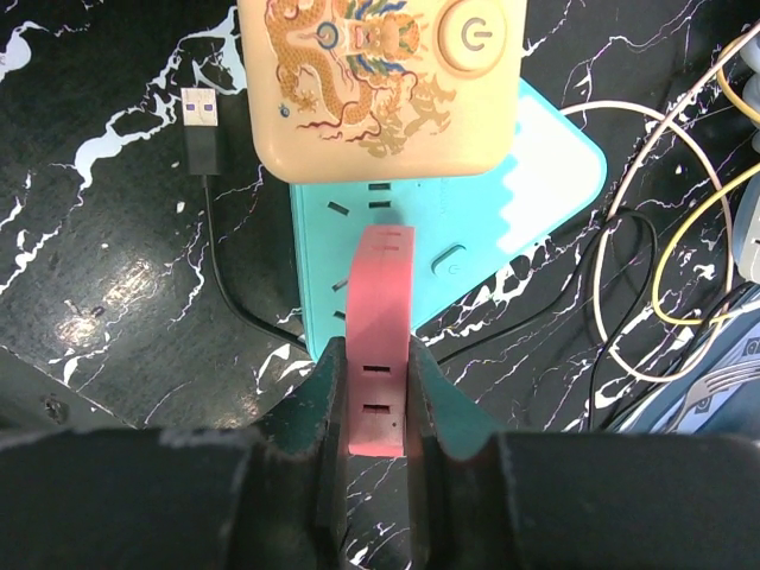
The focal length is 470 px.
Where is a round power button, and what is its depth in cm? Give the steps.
Pixel: (473, 26)
Opposite edges: (439, 36), (505, 36)
Span in the image = 505 - 439 = 66 px
Physical span ≈ 1.4 cm
Distance from the camera = focal length · physical span / span in the image = 470 · 1.4 / 66 = 10.0 cm
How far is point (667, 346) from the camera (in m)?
0.312
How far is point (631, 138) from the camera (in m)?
0.238
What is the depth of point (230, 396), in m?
0.207
